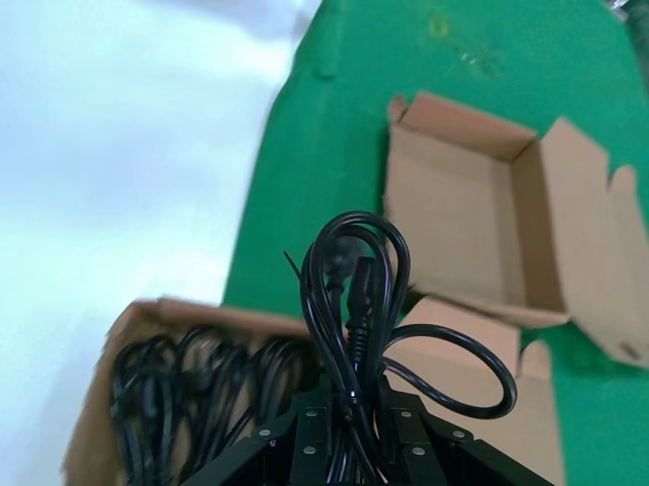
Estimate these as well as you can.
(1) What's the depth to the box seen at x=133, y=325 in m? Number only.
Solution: 0.318
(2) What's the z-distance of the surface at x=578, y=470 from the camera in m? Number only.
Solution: 0.402
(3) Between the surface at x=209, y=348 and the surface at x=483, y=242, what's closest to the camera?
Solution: surface at x=209, y=348
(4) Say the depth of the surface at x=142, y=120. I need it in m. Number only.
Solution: 0.421
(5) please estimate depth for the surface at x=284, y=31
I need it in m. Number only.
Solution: 0.535
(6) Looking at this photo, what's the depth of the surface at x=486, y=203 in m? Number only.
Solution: 0.512
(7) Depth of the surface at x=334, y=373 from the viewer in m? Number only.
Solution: 0.138
